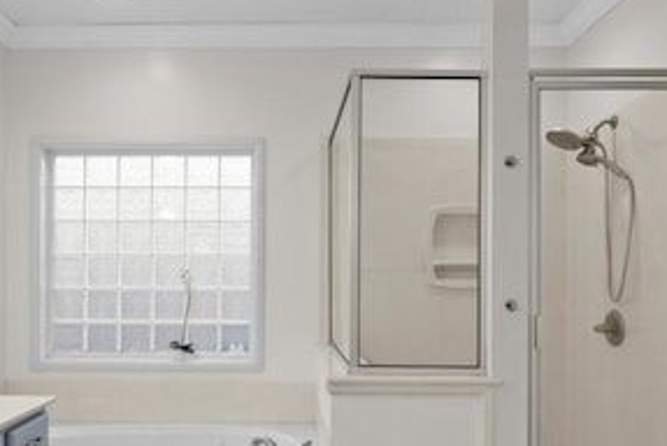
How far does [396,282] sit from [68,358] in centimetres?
196

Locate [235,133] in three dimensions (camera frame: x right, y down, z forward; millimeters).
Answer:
(-556, -489, 3905)

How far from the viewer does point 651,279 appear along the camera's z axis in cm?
296

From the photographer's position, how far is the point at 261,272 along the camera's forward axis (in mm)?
3848

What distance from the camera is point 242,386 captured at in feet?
12.3

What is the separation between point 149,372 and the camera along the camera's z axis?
3761 millimetres

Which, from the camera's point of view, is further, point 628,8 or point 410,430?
point 628,8

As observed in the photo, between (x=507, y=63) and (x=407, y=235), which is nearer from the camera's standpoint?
(x=507, y=63)

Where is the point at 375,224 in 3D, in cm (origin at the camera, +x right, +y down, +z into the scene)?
(18, 1, 314)

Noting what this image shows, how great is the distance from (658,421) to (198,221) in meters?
2.50

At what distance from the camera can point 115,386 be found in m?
3.70

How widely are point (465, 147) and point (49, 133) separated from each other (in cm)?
226

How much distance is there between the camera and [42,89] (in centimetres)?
385

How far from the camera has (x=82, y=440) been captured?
3.43 meters

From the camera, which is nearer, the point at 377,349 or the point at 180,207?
the point at 377,349

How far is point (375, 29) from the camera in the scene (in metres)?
3.95

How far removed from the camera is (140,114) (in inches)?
153

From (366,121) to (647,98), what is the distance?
44.3 inches

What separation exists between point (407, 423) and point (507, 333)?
50cm

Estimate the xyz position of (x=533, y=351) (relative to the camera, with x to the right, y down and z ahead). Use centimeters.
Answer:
(74, 49, 265)

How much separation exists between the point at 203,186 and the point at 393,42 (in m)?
1.32
